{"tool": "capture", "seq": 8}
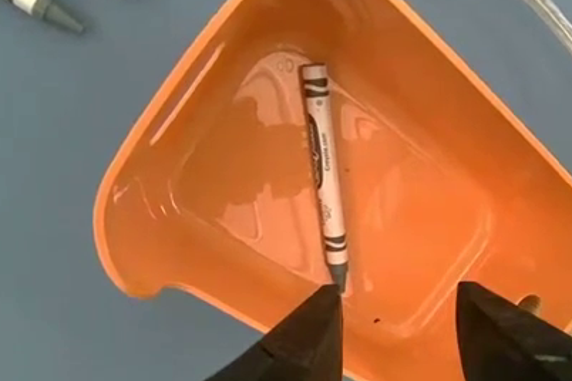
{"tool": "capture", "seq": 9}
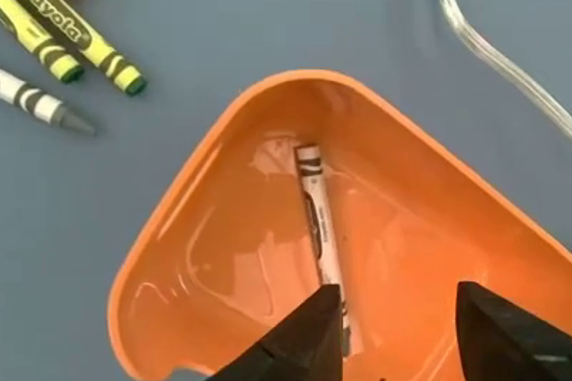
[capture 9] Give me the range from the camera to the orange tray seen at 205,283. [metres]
0.182m.
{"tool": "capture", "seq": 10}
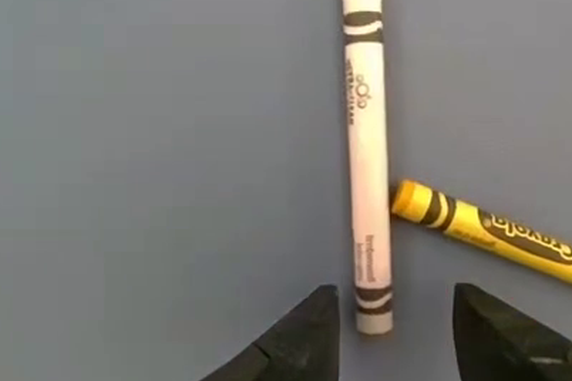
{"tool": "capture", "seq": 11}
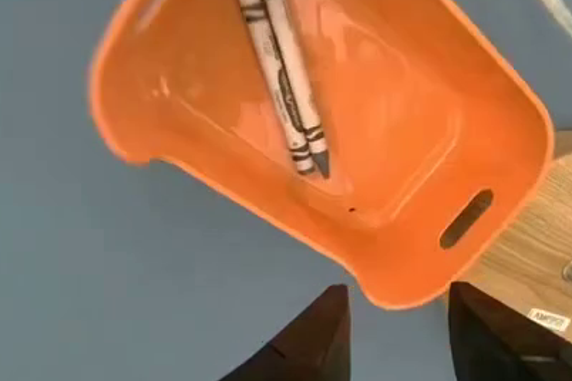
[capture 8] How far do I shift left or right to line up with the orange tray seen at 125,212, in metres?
0.070m to the left.
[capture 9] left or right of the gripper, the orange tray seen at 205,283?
Left.
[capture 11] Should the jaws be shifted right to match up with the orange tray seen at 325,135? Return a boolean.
False
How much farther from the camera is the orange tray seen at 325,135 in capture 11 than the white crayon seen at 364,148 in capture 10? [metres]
0.112m.
